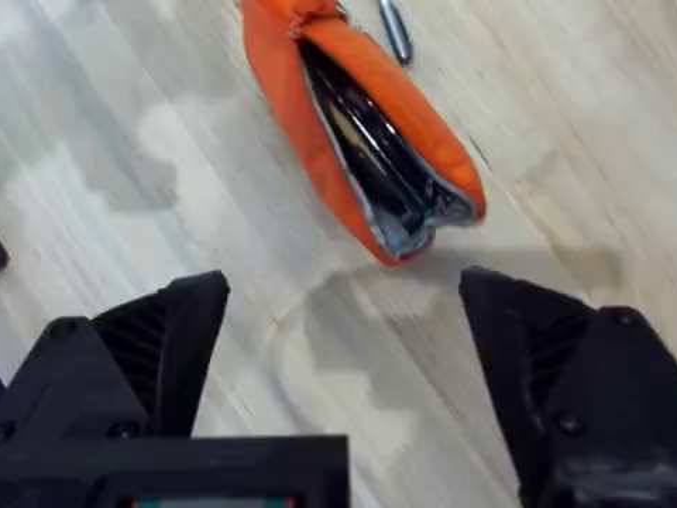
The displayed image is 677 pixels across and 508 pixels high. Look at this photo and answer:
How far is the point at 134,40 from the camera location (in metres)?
0.43

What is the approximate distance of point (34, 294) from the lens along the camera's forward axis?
453 millimetres

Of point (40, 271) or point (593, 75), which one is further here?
point (40, 271)

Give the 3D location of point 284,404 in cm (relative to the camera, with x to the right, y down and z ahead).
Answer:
(-4.5, 12.3, 42.5)

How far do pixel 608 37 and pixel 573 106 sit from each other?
0.06m

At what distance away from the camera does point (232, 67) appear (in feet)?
1.39

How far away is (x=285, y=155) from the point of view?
1.372 feet

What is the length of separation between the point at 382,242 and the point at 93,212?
263mm

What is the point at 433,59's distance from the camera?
400 millimetres

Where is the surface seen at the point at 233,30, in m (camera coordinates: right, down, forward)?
(-0.086, -0.184, 0.421)

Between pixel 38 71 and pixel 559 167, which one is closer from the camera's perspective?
pixel 559 167

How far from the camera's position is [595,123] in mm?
384

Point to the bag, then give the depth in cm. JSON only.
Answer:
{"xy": [363, 127], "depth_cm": 37.1}

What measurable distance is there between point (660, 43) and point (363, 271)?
27.9cm

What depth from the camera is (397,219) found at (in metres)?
0.38

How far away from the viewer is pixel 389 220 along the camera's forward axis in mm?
372

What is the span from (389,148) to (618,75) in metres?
0.18

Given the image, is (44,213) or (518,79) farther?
(44,213)
